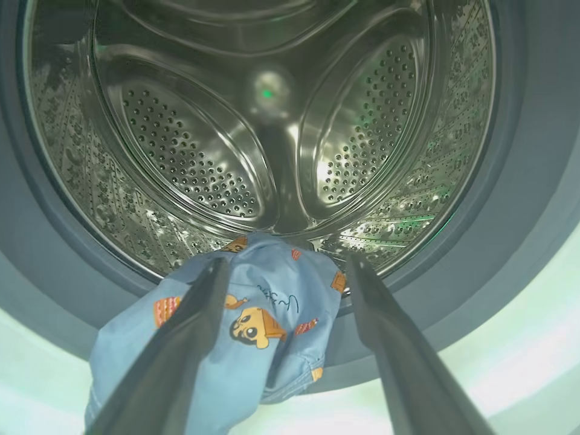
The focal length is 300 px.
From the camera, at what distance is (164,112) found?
0.462m

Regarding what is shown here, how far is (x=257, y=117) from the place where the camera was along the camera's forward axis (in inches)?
18.18

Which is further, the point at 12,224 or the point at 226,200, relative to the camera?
the point at 226,200

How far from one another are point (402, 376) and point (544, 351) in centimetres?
21.8

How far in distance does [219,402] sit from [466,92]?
452 mm

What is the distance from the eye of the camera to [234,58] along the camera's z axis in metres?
0.424

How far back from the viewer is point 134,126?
0.467m

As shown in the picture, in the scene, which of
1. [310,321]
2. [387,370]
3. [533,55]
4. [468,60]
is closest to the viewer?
[387,370]

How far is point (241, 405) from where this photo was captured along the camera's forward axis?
0.525 ft

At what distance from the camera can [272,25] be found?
1.332ft

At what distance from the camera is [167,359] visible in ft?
0.221

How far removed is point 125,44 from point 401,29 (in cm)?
39.0

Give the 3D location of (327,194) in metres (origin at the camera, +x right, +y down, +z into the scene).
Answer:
(0.067, -0.040, 0.533)

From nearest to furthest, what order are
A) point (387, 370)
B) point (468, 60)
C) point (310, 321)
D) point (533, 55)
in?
point (387, 370) < point (533, 55) < point (310, 321) < point (468, 60)

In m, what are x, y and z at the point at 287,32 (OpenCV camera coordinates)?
(-0.003, -0.252, 0.412)

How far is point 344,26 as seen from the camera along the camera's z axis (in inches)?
16.58

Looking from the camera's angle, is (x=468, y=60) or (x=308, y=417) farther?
(x=468, y=60)

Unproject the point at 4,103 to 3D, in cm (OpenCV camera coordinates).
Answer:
(-15.3, -6.1, 15.7)

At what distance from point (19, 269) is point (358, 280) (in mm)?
168

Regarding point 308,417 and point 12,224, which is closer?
point 12,224

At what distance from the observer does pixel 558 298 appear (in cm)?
18.4

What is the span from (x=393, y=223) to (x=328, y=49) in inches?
10.89

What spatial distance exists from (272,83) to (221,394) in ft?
1.337
